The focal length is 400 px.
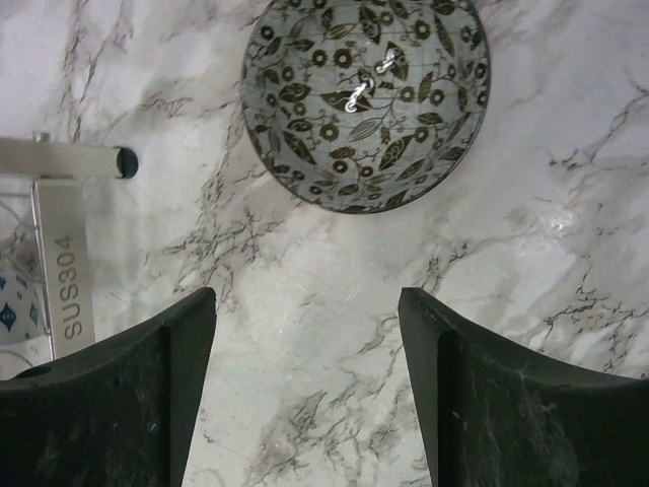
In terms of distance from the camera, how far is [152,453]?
91 millimetres

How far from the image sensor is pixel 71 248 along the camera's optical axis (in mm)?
241

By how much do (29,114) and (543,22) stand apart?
14.01 inches

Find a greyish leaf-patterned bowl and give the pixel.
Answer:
(365, 101)

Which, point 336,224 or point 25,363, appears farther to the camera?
point 25,363

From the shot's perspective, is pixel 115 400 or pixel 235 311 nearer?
pixel 115 400

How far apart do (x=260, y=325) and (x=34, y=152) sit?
0.170 m

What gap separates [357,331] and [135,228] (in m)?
0.180

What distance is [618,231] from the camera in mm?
217

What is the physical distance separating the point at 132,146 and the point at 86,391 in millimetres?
259

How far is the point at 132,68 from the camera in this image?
27.5 centimetres

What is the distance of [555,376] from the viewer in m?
0.066

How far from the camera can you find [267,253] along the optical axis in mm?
273

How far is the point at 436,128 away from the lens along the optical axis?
0.212 metres

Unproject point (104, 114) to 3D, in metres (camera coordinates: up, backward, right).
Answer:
(0.095, -0.286, -0.160)

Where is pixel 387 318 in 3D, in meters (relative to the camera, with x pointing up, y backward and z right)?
(-0.047, -0.259, 0.040)

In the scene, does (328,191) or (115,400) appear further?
(328,191)

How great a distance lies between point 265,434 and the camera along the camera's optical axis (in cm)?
30.0
